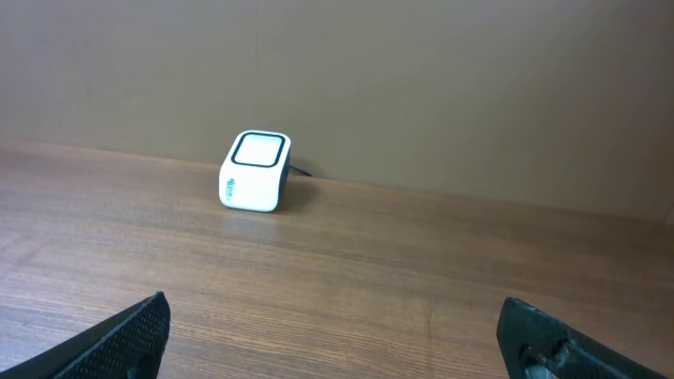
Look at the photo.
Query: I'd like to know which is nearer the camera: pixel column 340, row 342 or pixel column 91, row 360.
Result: Pixel column 91, row 360.
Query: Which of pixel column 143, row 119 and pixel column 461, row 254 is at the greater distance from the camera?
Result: Pixel column 143, row 119.
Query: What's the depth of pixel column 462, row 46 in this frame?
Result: 52.4cm.
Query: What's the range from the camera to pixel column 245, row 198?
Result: 50.1cm.
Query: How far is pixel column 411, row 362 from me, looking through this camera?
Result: 29.6cm.
